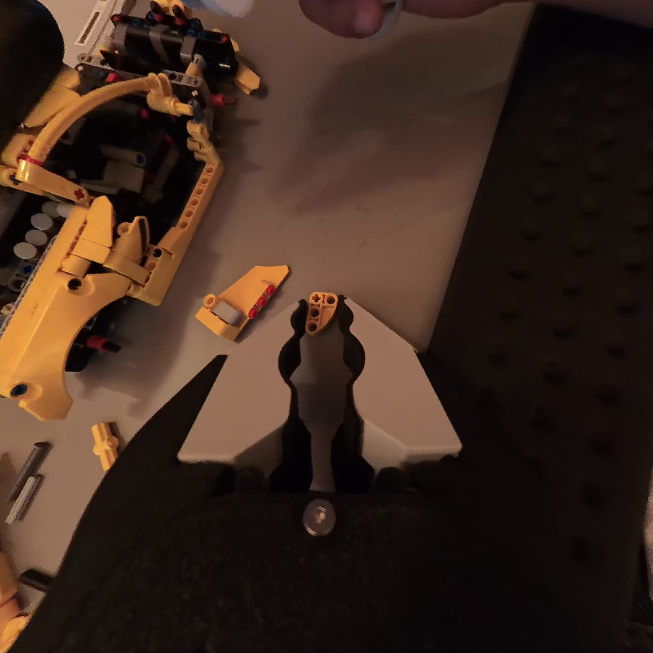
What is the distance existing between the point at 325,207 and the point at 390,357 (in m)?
0.12

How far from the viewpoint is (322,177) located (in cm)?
17.5

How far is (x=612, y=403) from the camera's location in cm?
11.8

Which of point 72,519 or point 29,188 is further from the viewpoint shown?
point 72,519

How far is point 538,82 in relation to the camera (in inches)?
6.22

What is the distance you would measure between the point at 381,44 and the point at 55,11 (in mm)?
265

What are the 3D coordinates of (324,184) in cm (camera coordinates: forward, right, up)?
(17.4, -0.1, 9.0)

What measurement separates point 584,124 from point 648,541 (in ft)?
0.77

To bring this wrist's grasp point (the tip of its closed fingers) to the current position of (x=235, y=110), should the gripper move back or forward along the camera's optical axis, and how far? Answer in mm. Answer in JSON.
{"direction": "forward", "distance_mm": 38}

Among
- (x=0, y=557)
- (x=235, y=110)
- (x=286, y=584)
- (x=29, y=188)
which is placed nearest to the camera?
(x=286, y=584)

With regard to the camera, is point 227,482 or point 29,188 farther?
point 29,188

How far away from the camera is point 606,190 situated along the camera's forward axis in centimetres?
13.9

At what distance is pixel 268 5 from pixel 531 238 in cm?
25.8

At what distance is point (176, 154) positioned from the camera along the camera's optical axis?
171mm

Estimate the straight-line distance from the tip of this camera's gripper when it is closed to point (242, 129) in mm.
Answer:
137

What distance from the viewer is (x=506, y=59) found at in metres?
0.18

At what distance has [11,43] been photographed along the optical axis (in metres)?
0.10

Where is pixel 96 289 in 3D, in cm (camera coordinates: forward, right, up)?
(12.6, -10.6, 1.7)

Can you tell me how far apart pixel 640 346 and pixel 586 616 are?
132mm

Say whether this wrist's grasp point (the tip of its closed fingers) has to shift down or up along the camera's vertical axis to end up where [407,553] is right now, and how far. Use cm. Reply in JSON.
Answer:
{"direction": "down", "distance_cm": 5.2}

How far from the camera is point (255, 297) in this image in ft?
0.50

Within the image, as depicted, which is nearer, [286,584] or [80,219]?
[286,584]

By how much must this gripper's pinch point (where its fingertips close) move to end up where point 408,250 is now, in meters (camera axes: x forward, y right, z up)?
(0.008, 0.048, 0.030)

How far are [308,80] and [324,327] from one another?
6.99 inches

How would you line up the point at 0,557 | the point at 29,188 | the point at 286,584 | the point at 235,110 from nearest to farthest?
the point at 286,584 < the point at 29,188 < the point at 0,557 < the point at 235,110

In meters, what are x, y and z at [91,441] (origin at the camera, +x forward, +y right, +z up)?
(0.151, -0.129, -0.063)

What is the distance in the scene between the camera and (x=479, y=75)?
182 millimetres
